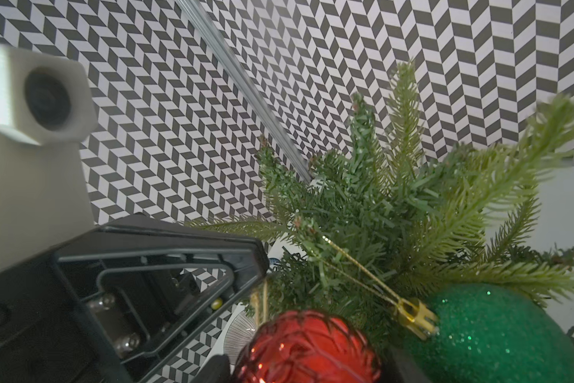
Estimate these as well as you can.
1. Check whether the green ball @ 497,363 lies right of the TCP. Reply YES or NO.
YES
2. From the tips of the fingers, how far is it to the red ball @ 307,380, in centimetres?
Around 2.9cm to the red ball @ 307,380.
